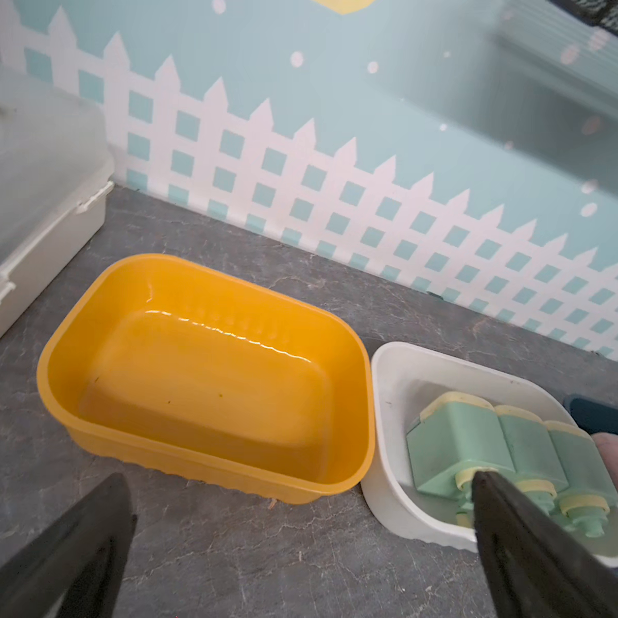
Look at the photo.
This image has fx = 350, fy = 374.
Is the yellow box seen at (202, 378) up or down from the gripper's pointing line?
Down

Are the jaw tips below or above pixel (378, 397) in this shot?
Below

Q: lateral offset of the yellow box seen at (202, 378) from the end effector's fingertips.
Left: 3.5 inches

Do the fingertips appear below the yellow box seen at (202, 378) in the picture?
Yes

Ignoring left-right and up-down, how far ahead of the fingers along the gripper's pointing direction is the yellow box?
Around 7.7 inches

